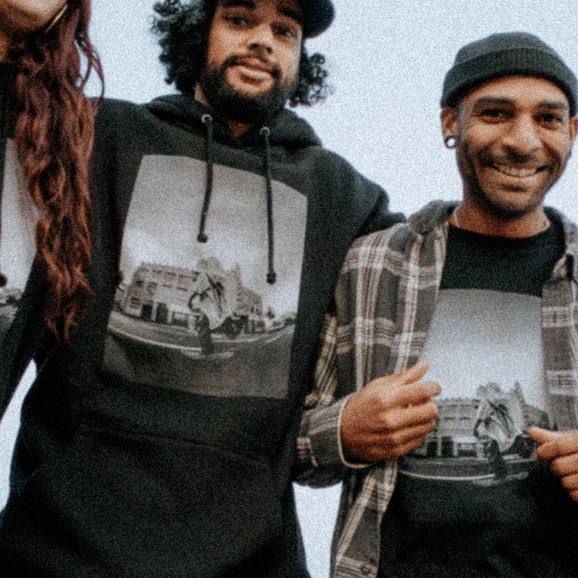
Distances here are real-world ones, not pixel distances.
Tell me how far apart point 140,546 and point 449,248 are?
1.05 meters

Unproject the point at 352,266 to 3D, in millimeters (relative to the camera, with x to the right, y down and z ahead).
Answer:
(153, -53, 2833)

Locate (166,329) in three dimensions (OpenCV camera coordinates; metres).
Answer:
(-0.26, 0.09, 2.63)

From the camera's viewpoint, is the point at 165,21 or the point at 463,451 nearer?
the point at 463,451

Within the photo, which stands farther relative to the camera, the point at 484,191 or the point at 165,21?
the point at 165,21

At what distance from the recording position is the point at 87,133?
2661mm

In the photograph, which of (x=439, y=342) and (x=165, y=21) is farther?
(x=165, y=21)

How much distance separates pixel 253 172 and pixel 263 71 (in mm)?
245

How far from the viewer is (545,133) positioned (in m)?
2.81

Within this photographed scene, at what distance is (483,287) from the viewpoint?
9.17 feet

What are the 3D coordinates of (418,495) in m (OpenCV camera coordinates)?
(0.28, 0.45, 2.55)

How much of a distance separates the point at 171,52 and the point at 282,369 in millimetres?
1184

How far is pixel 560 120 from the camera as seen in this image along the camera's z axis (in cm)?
284

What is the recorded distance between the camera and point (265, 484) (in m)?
2.55

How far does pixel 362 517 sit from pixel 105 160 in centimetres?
101

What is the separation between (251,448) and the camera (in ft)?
8.43

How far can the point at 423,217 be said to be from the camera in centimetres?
290

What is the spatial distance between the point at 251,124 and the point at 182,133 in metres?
0.17

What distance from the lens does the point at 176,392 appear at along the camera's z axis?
2573 millimetres

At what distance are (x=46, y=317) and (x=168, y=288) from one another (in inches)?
11.1

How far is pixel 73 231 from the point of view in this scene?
2571 mm
